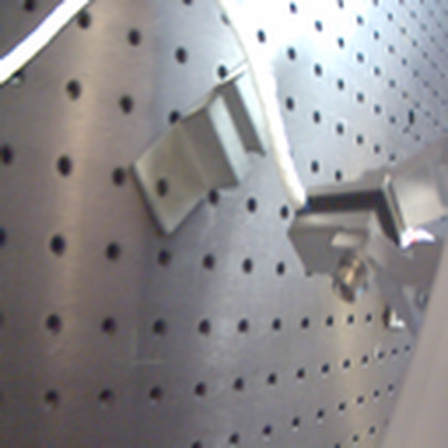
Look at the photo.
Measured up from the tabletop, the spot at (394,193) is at 91 mm.
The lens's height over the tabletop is 151 mm.
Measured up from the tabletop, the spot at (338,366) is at 0 mm.
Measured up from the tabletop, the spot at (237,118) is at 19 mm.
